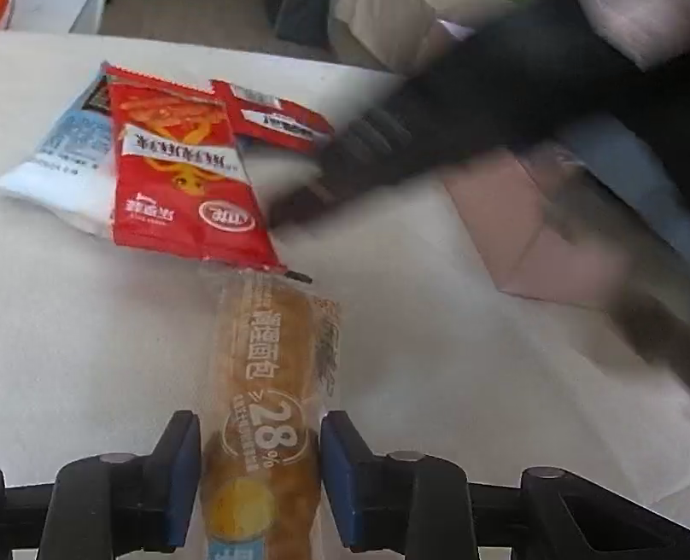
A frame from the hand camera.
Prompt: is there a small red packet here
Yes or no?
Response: Yes.

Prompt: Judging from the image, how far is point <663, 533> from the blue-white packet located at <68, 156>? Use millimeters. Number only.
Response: 237

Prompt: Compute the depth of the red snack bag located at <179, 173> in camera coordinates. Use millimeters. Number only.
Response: 241

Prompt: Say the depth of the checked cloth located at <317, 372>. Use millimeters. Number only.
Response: No checked cloth in this image.

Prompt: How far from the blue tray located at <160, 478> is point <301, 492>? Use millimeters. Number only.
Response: Not in view.

